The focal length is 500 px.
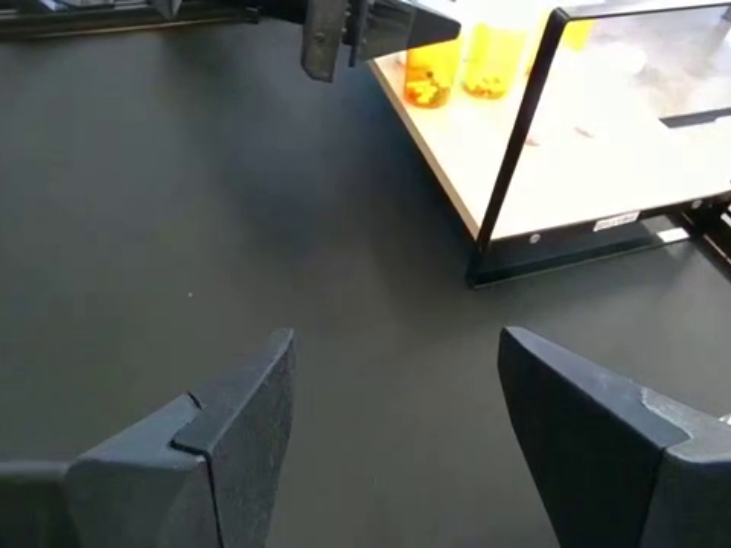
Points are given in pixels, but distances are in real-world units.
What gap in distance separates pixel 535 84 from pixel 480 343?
0.15 metres

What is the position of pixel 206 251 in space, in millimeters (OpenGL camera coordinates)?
(-110, 15, -341)

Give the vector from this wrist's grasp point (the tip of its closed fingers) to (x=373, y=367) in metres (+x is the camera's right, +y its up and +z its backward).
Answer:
(-0.005, -0.037, -0.181)

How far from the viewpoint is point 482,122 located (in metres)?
0.37

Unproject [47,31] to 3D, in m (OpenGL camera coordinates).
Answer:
(-0.343, 0.262, -0.525)

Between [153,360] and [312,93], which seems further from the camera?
[312,93]

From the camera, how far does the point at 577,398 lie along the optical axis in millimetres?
76

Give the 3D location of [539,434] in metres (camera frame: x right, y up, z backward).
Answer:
(0.031, -0.029, -0.088)

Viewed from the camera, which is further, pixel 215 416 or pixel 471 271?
pixel 471 271

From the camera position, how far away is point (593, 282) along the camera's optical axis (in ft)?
1.12

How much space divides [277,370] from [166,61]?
0.51 meters

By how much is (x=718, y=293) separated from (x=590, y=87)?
193mm

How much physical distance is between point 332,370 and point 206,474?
0.762 ft

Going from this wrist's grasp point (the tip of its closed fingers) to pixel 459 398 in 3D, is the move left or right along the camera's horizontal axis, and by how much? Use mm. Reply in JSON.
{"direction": "right", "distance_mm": 43}

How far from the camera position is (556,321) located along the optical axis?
31.8 centimetres

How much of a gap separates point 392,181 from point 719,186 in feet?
0.76

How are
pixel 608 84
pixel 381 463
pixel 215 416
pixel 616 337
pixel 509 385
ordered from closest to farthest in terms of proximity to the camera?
1. pixel 215 416
2. pixel 509 385
3. pixel 381 463
4. pixel 616 337
5. pixel 608 84

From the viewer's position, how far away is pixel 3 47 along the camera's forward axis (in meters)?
0.50

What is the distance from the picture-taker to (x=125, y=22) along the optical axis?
0.54m

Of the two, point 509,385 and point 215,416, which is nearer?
point 215,416

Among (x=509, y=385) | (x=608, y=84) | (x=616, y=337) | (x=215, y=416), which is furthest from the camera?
(x=608, y=84)

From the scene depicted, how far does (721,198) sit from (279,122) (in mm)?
352

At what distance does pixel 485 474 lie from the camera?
0.828 feet

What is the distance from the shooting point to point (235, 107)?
45.3 centimetres

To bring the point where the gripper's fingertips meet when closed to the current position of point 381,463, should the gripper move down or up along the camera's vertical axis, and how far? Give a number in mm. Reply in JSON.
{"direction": "down", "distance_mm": 79}

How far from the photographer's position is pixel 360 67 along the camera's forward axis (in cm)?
51.1

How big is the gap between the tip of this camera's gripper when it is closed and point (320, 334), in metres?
0.20
